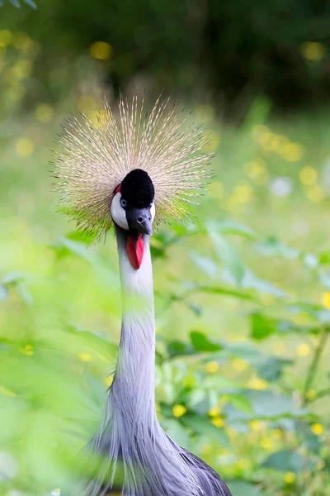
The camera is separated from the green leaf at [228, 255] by 1.47 meters.
